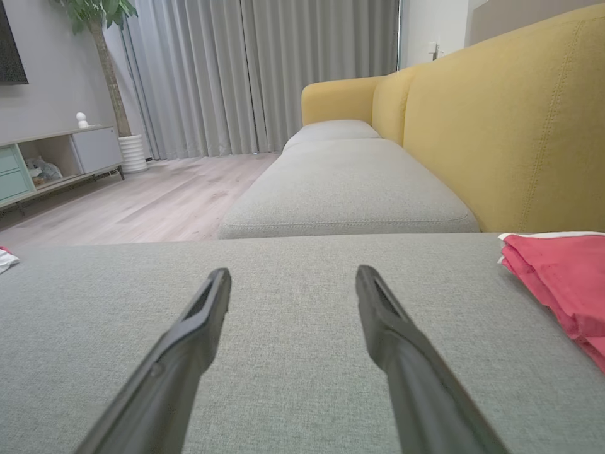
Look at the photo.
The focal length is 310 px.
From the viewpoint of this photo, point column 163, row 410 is 0.06 metres away.
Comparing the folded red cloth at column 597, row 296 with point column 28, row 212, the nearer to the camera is the folded red cloth at column 597, row 296.
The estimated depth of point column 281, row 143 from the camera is 3.68 metres.
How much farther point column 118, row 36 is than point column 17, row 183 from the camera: 1.52 metres.
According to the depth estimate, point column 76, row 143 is 2.35 metres from the camera.
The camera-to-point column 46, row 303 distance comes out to 0.33 metres.
